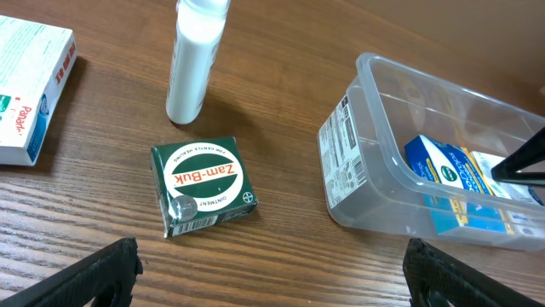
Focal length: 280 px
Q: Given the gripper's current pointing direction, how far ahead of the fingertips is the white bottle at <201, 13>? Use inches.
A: Something like 5.0 inches.
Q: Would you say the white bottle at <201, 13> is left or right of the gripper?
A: Pretty sure it's left.
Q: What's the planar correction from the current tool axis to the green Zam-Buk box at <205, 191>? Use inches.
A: Aligning the claw with the green Zam-Buk box at <205, 191> in the gripper's own frame takes 1.8 inches to the left and 1.3 inches down.
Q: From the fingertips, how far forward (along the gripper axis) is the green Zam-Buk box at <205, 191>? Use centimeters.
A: About 8.7 centimeters along the axis.
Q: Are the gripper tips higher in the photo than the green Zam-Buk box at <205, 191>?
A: No.
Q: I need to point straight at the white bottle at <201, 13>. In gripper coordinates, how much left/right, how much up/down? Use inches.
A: The in-plane displacement from the gripper axis to the white bottle at <201, 13> amounts to 1.8 inches to the left and 3.0 inches up.
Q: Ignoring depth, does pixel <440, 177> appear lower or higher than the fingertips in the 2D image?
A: Pixel <440, 177> is higher in the 2D image.
